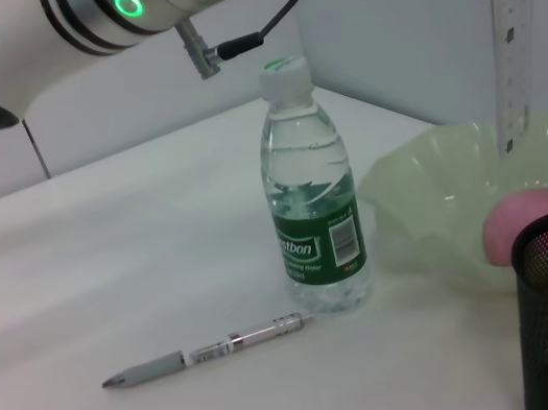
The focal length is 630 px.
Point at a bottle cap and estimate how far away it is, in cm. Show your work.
Position in the image: (287, 76)
Edges: (262, 85), (310, 77)
Apparent size = √((310 − 262)² + (85 − 77)²) = 49 px
True size ≈ 3.0 cm
Depth = focal length × true size ÷ apparent size = 630 × 3.0 ÷ 49 = 38.6 cm
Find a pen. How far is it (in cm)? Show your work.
Position in the image: (173, 363)
Edges: (102, 386), (312, 316)
Apparent size = √((312 − 102)² + (386 − 316)²) = 221 px
True size ≈ 14.9 cm
Depth = focal length × true size ÷ apparent size = 630 × 14.9 ÷ 221 = 42.5 cm
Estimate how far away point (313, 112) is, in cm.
39.3
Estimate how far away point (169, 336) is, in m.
0.463
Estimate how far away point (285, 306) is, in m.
0.465
